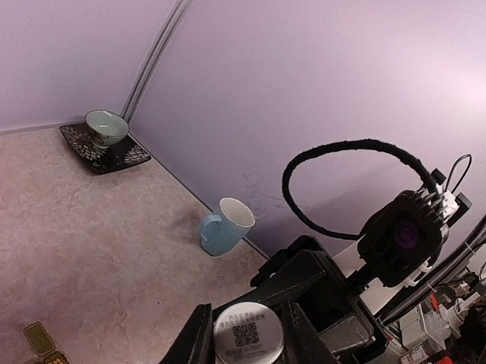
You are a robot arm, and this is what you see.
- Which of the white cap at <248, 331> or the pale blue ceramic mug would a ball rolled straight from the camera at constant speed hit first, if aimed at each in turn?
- The white cap
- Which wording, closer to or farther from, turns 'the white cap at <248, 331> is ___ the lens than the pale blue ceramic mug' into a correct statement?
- Closer to
